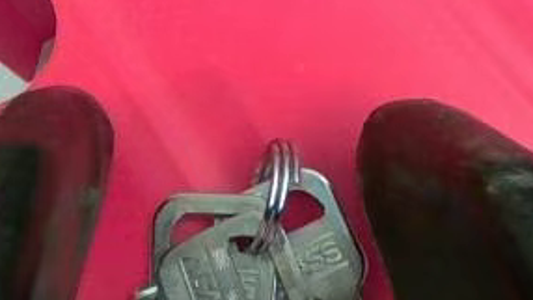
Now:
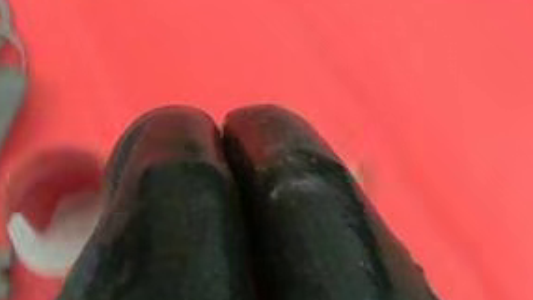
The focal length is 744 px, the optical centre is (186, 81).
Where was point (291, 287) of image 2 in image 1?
on the gripper
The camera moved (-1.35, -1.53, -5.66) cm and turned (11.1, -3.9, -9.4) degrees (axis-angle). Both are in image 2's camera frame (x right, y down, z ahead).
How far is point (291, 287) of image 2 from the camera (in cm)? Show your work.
Same point in image 1: it moves with the camera, so can't triangulate
Depth by eye ≈ 6.0 cm
